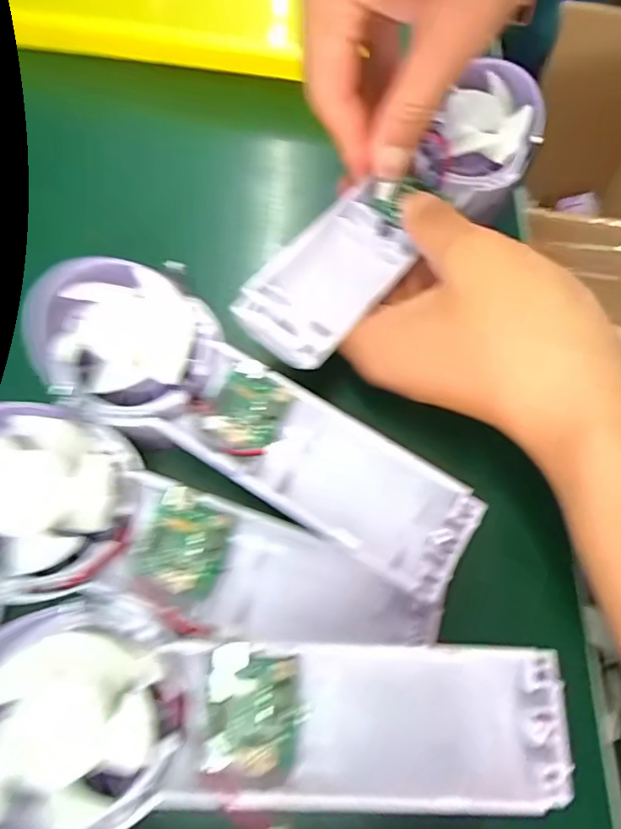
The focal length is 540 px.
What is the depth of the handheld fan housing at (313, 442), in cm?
20.0
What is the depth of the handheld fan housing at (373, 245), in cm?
23.8
